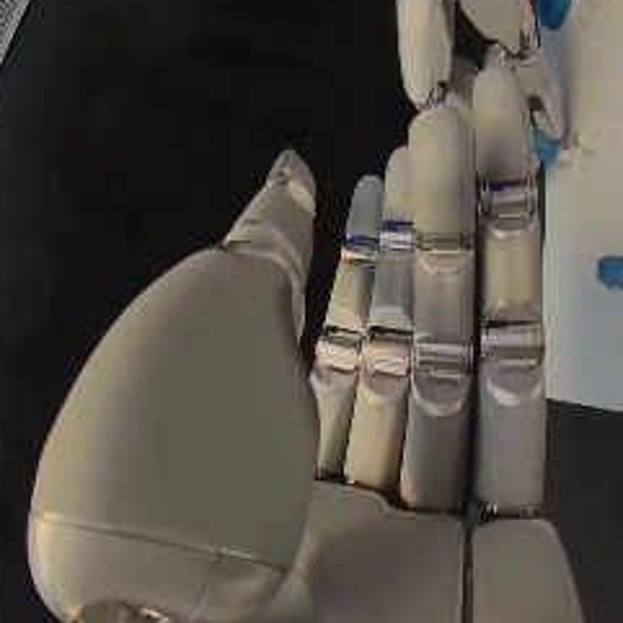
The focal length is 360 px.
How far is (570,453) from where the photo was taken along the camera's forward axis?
0.20m

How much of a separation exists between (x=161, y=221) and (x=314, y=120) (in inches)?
14.89

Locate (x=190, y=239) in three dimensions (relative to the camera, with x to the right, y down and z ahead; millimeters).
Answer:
(-258, -122, 717)

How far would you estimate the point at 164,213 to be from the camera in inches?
28.56

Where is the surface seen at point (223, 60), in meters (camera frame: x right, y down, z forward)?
(-0.199, -0.468, 0.725)

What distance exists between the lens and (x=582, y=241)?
214mm

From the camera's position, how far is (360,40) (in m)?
0.71

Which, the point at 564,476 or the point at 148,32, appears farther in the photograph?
the point at 148,32

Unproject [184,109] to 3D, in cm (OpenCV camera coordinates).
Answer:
(-28.9, -37.2, 72.9)

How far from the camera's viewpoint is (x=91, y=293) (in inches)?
28.77

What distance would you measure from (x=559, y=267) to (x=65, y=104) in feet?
3.62

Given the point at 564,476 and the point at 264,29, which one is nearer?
the point at 564,476

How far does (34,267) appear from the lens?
29.45 inches

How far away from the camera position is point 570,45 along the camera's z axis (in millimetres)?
225

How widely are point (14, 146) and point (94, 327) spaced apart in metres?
0.58

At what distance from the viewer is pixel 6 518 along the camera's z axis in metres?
0.71

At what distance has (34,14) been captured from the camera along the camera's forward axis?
31.51 inches

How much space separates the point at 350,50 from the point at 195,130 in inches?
15.03

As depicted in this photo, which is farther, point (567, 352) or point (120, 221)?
point (120, 221)

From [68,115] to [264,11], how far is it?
22.80 inches

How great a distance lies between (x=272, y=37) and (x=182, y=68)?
227mm
